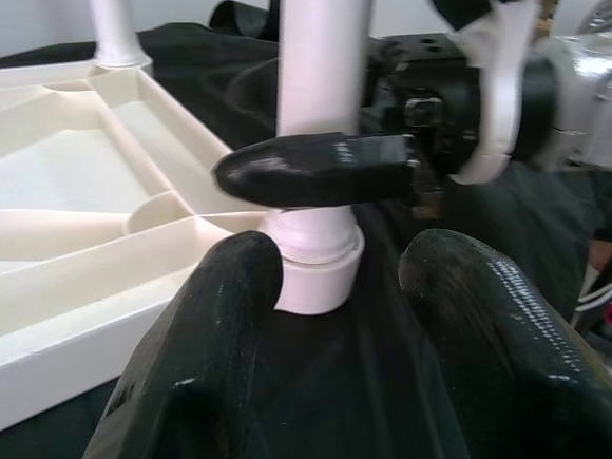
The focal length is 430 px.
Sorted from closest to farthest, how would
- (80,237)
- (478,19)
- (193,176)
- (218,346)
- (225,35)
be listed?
(218,346), (478,19), (80,237), (193,176), (225,35)

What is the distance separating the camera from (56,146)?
286mm

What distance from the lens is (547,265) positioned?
0.859 ft

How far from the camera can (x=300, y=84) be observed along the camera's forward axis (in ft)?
0.537

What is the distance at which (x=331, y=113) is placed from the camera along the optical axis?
16.7 centimetres

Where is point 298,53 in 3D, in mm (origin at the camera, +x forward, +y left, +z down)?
(159, 3, -65)

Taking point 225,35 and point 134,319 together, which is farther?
point 225,35

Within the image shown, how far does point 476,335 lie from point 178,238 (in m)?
0.145

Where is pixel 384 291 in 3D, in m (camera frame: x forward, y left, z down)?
(0.222, -0.040, 0.032)

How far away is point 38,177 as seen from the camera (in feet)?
0.836

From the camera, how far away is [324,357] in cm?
19.1

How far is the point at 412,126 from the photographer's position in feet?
0.550

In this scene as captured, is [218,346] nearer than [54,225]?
Yes

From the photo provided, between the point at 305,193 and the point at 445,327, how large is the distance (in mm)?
84

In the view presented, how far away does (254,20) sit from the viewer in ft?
1.714

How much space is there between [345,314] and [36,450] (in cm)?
13.4

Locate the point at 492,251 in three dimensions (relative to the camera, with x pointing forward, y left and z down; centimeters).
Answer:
(8.0, -3.5, 0.4)

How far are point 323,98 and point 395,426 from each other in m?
0.129

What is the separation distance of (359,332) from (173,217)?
0.340 feet

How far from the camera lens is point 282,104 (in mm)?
175

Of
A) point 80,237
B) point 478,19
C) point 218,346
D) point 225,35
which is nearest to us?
point 218,346

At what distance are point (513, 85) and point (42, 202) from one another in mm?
235

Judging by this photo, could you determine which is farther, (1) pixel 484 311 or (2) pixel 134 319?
(2) pixel 134 319
